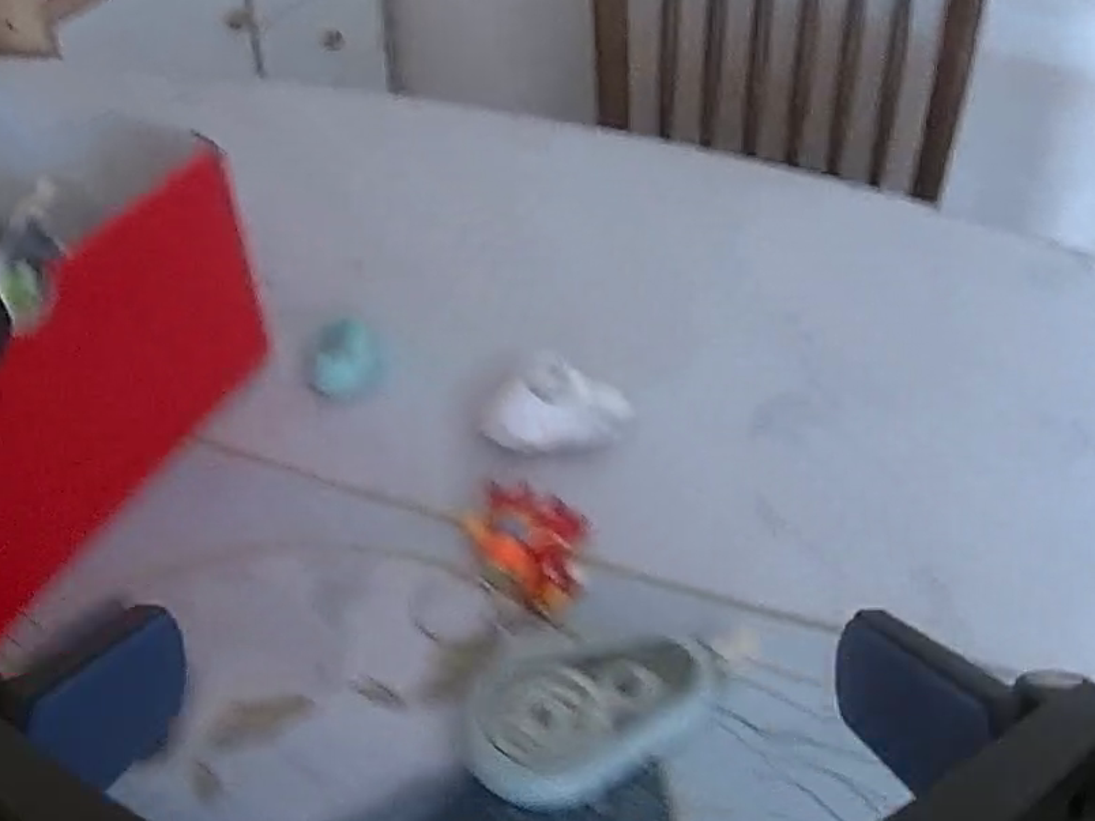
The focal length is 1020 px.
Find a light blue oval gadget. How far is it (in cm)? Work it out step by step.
Position in the image: (587, 727)
Opposite edges: (463, 732), (707, 716)
Apparent size = √((707 − 463)² + (732 − 716)²) = 245 px
Real size ≈ 7.5 cm
Distance from the camera = focal length × real size / apparent size = 1020 × 7.5 / 245 = 31.2 cm
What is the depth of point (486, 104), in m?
1.378
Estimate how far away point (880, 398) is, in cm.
41.8
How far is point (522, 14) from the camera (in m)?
1.273
